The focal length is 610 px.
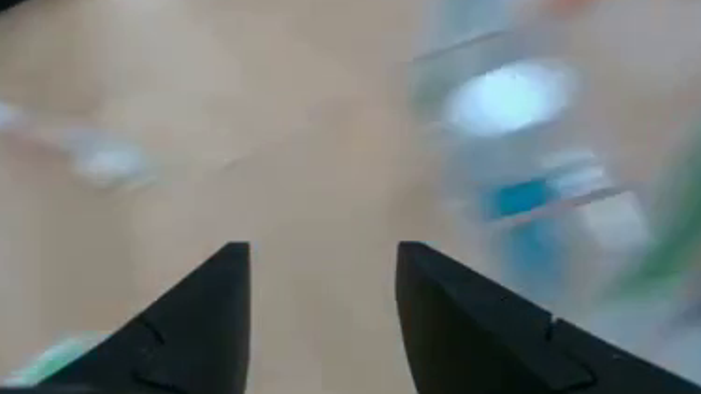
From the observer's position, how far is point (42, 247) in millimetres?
282

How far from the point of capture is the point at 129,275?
0.260m

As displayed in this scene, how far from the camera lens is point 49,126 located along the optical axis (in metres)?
0.346

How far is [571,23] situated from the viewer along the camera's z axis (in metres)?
0.305

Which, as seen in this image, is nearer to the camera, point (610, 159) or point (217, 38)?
point (610, 159)

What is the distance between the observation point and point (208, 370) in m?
0.066

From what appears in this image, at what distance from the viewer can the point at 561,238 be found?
0.233 metres

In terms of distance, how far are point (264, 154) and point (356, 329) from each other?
10.6 cm

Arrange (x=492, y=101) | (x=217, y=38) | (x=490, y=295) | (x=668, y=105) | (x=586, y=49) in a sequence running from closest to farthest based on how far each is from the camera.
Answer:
(x=490, y=295), (x=492, y=101), (x=668, y=105), (x=586, y=49), (x=217, y=38)

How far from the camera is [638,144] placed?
0.252 metres

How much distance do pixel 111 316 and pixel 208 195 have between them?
71 mm

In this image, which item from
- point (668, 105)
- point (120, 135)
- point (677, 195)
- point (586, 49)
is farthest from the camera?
point (120, 135)

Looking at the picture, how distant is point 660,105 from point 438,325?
21.3 centimetres

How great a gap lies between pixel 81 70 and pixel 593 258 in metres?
0.322

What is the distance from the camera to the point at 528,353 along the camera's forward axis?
0.069m

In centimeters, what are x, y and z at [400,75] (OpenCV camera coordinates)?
(2.4, -6.2, 30.8)

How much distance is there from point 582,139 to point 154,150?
20.5 cm

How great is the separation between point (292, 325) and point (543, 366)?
0.172m

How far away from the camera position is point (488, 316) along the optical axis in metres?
0.079

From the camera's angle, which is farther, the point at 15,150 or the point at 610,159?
the point at 15,150

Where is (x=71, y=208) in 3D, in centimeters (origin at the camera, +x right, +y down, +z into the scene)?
(-14.4, 0.6, 29.6)

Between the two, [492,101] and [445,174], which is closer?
[492,101]

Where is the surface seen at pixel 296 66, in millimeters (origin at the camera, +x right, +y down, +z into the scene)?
(-31, -73, 331)
